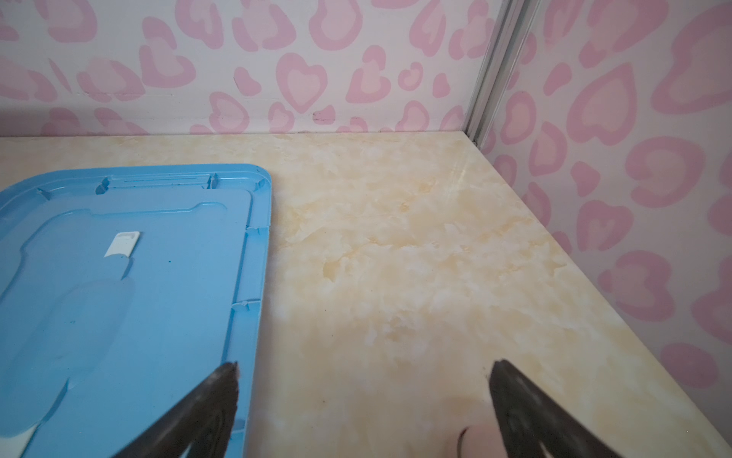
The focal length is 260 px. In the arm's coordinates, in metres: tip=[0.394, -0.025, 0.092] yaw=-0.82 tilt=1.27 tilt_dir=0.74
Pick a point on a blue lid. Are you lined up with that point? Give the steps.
Blue lid: at (118, 329)
Going straight down, the gripper lands at: (354, 428)
Error right in the picture ≈ -0.164 m
Error up in the picture ≈ 0.050 m
Picture right, in the arm's axes = (cos(yaw), sin(yaw)) = (cos(-0.82), sin(-0.82)) = (0.682, -0.731)
Picture up, in the arm's axes = (-sin(yaw), cos(yaw)) = (0.731, 0.682)
Move = error right · picture right + error up · picture up = -0.164 · (0.682, -0.731) + 0.050 · (0.731, 0.682) = (-0.075, 0.154) m
New position = tip + move = (0.394, -0.025) + (-0.075, 0.154) = (0.319, 0.129) m
Length of the move = √((-0.075)² + 0.154²) = 0.171 m
Lined up (within 0.02 m)? 0.171 ≥ 0.02, so no
